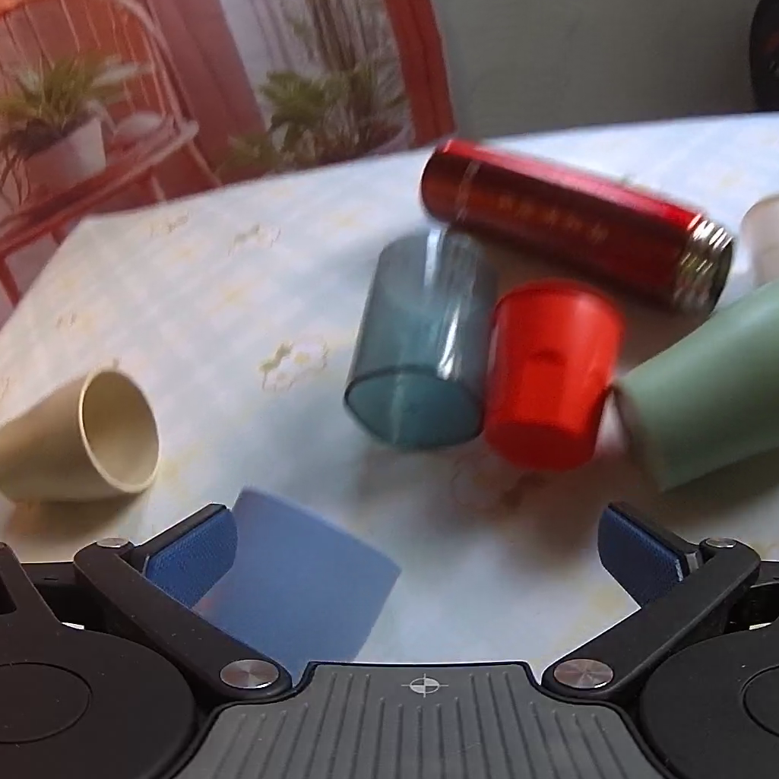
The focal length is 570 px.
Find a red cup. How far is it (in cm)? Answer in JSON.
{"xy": [555, 342], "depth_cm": 23.9}
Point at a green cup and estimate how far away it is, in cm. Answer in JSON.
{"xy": [767, 369], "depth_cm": 19.9}
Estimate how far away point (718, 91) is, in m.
1.233
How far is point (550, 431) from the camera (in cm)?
22.7
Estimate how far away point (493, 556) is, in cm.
24.0
